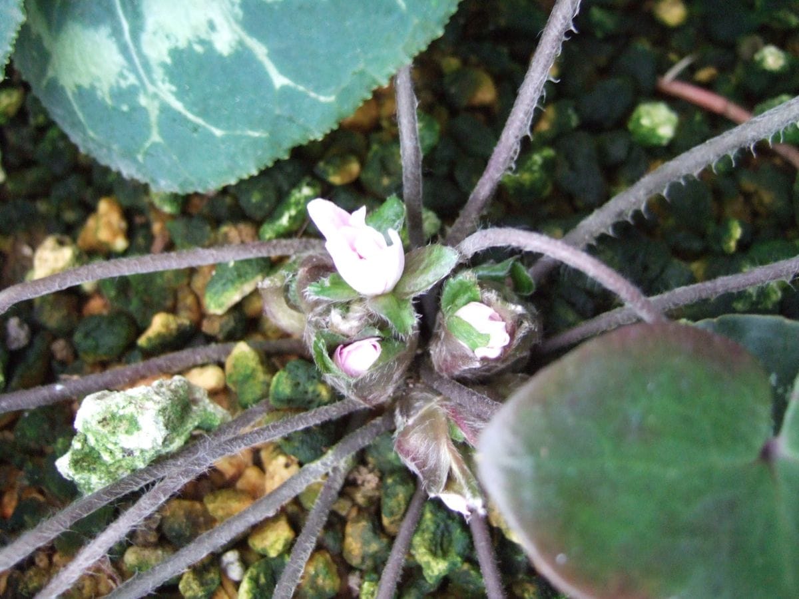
Prompt: How far does the spot at pixel column 664, row 271 lie from the point of view of this shot?
Response: The depth is 14.2cm.

Prompt: The opening pink flower located at column 359, row 248 is less than 5.5cm from camera, true?
Response: no

Prompt: Along the viewing direction, how far away is the spot at pixel column 2, row 34?
Response: Roughly 11.6cm from the viewpoint.

Prompt: Depth to the green sepal located at column 425, row 269, please.
Response: I'd estimate 11.7cm.

Prompt: is the curved stem located at column 566, row 259 closer than 20cm to the camera
Response: yes

